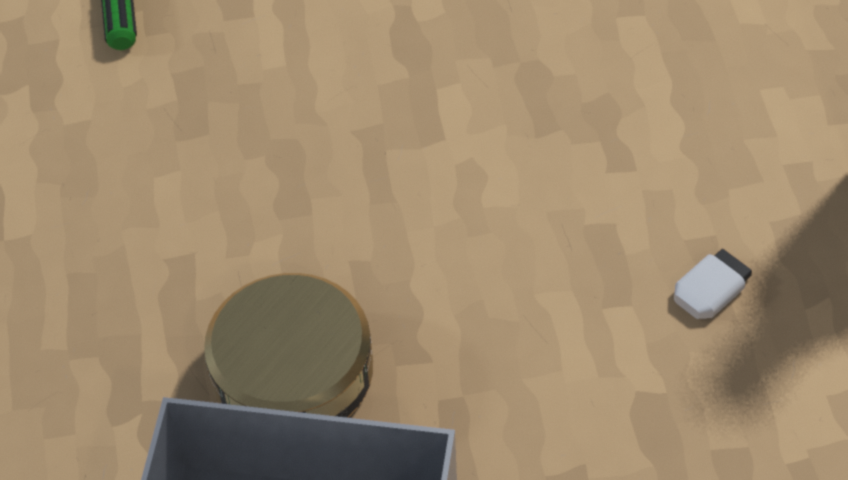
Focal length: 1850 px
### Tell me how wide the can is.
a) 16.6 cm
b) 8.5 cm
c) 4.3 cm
b

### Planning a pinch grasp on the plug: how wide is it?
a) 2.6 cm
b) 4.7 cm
a

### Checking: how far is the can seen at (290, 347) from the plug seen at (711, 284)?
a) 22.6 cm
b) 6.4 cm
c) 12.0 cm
a

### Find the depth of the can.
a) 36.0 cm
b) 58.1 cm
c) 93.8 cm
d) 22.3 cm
c

